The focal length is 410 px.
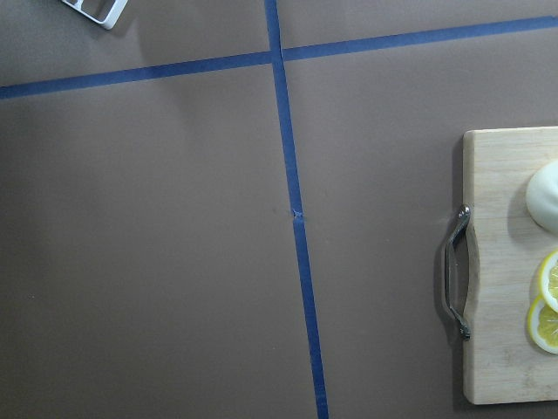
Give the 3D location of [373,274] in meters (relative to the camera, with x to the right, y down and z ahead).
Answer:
(0.083, 0.055, 0.358)

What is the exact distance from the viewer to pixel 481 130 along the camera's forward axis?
0.335 metres

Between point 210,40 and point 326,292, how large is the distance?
0.236 meters

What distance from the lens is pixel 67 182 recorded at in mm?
345

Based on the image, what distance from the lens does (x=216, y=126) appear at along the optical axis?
1.123ft

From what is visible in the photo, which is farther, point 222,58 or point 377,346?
point 377,346

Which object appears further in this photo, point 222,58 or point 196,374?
point 196,374

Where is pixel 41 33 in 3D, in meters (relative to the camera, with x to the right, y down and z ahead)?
(-0.196, -0.147, 0.332)

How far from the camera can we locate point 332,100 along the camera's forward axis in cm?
34.2

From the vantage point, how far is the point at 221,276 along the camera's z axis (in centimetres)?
35.6

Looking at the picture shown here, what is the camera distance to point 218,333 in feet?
1.183

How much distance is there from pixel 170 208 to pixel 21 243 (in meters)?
0.133

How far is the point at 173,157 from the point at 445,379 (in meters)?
0.313

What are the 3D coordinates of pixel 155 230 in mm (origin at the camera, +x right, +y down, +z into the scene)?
(-107, 16, 351)

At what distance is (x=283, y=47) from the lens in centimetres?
33.7

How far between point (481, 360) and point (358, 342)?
10.6 centimetres

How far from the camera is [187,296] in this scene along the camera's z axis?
357 millimetres

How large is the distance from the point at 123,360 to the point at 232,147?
0.213m

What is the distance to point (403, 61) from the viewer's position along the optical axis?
1.114 ft

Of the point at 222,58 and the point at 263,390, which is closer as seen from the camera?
the point at 222,58

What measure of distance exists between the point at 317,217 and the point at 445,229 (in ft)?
0.369
